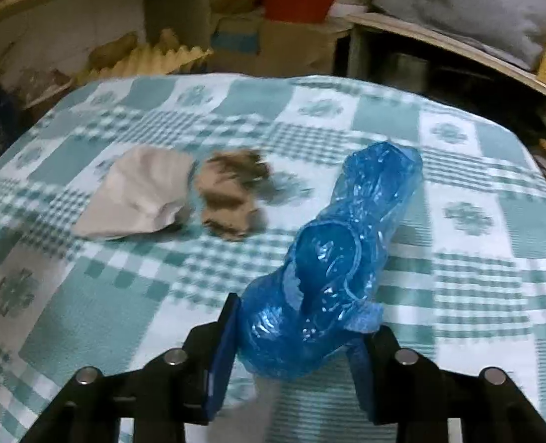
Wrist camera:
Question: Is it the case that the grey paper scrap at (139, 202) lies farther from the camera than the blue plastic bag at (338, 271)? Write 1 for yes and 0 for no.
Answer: 1

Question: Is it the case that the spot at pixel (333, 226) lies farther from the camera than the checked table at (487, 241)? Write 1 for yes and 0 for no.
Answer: 0

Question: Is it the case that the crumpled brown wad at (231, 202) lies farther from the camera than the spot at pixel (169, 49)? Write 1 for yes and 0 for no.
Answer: 0

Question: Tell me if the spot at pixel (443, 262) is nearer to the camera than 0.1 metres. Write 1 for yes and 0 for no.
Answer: 0

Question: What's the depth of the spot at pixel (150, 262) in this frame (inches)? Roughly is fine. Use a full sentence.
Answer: The distance between the lens and the spot at pixel (150, 262) is 7 inches.

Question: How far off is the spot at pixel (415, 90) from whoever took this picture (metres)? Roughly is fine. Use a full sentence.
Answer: The distance from the camera to the spot at pixel (415, 90) is 0.72 metres.

